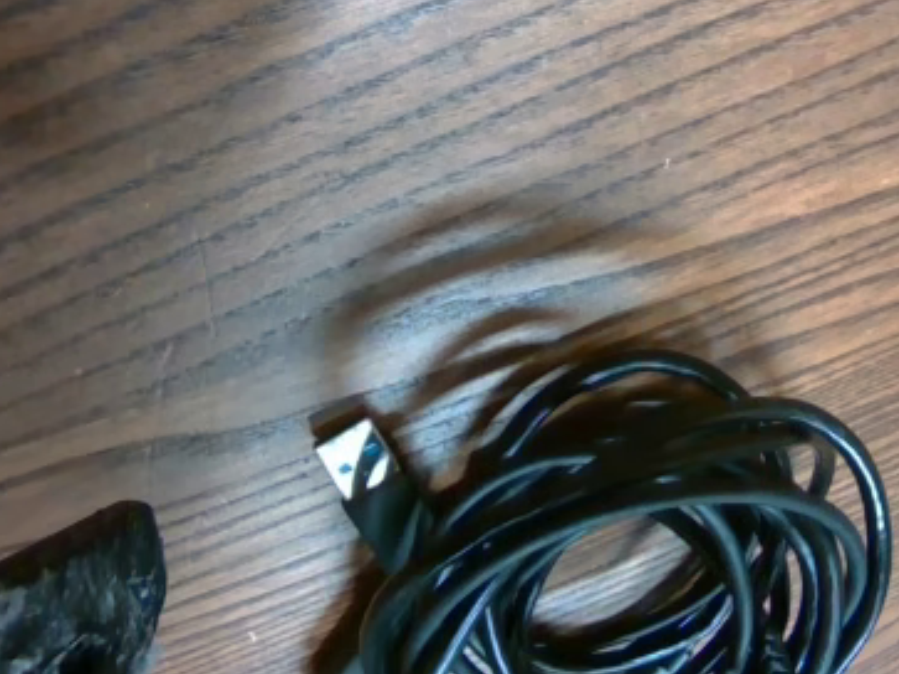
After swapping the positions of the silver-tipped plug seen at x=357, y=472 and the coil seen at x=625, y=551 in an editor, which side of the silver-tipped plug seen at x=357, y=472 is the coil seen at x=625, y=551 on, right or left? Left.
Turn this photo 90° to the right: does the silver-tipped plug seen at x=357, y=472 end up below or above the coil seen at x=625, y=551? Above.
